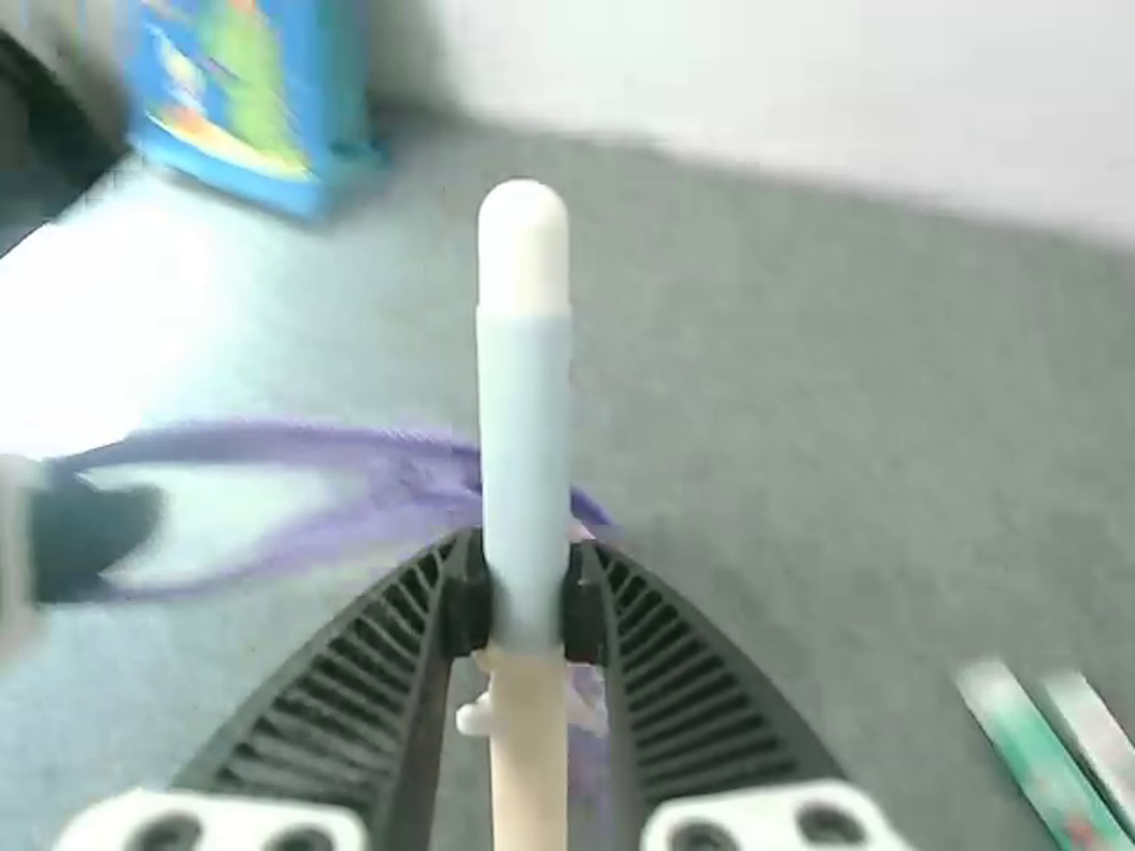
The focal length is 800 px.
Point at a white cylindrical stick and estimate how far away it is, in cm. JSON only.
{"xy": [522, 311], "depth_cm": 10.9}
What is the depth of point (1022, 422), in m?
0.367
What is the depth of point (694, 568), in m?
0.350
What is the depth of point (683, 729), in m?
0.090
